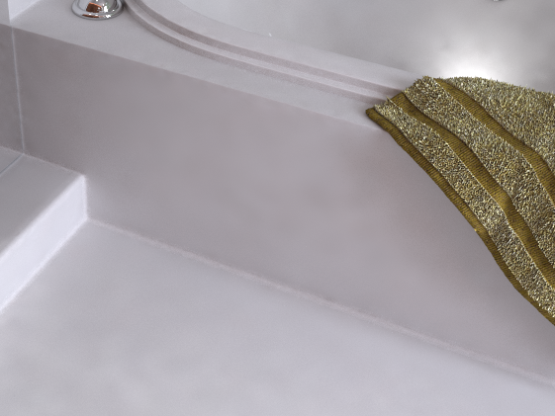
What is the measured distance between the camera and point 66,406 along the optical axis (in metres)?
1.59

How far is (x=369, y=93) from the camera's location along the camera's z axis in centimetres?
166

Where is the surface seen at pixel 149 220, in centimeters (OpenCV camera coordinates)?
(-29, 3, 194)

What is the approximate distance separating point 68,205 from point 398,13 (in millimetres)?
1040

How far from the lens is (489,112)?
1.59 m

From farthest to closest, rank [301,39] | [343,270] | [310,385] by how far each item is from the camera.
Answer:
[301,39] > [343,270] > [310,385]

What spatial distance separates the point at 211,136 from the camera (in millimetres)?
1745

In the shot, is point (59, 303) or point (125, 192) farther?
point (125, 192)

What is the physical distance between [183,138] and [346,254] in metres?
0.40

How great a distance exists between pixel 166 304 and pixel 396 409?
0.51 m

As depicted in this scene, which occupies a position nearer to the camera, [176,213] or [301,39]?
[176,213]

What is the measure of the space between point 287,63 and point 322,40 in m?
0.79

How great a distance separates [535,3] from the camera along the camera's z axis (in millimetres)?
2233

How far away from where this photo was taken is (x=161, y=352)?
1723 millimetres

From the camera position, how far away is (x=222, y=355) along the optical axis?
1.73 m

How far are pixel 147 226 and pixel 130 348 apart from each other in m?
0.33

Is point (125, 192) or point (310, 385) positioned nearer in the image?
point (310, 385)

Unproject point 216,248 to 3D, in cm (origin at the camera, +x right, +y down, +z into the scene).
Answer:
(-13, 9, 192)

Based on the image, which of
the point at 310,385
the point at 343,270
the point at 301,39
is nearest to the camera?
the point at 310,385

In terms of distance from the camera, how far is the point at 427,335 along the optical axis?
6.00 ft

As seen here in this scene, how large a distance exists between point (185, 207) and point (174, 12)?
41 centimetres

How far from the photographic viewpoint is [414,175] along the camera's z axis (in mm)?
1623

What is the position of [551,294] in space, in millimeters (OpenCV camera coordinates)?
(475, 151, 1579)
